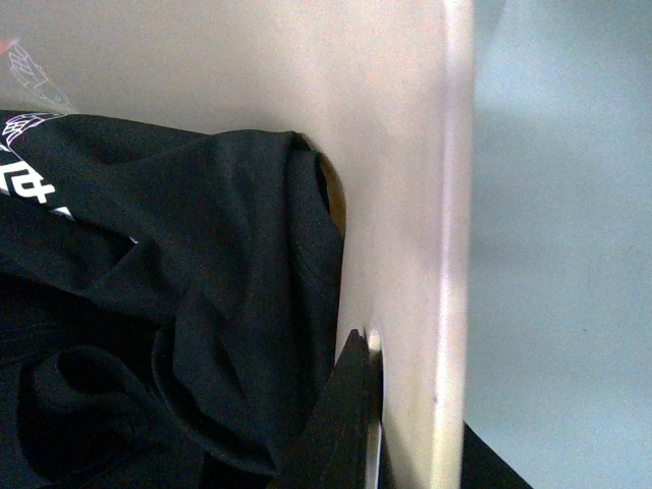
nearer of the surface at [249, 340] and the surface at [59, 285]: the surface at [249, 340]
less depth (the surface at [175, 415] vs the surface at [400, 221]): the surface at [400, 221]
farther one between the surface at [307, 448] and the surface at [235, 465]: the surface at [235, 465]
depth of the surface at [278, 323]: 165 mm
